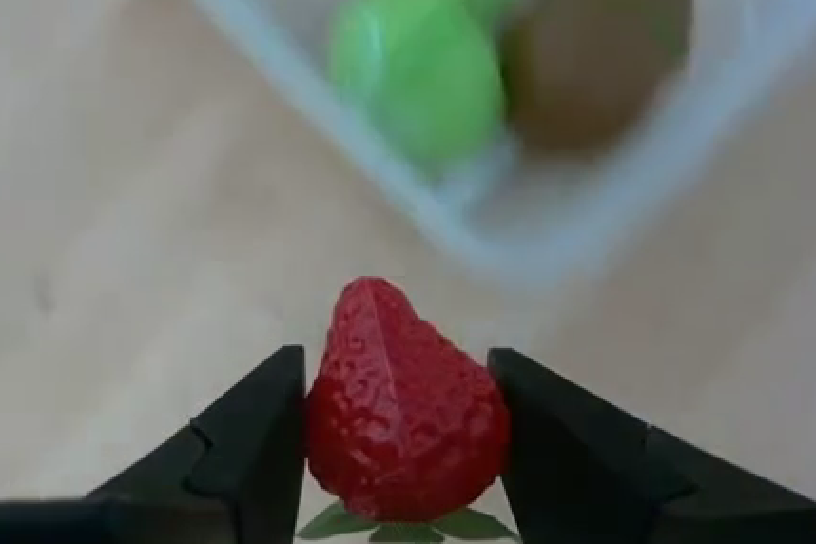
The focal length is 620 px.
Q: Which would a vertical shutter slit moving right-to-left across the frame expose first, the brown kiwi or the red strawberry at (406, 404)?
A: the brown kiwi
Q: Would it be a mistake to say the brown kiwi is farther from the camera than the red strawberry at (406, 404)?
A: no
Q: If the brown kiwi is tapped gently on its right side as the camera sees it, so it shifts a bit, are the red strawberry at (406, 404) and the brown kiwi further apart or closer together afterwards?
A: closer together
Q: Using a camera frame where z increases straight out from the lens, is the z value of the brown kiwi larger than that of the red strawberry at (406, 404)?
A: yes
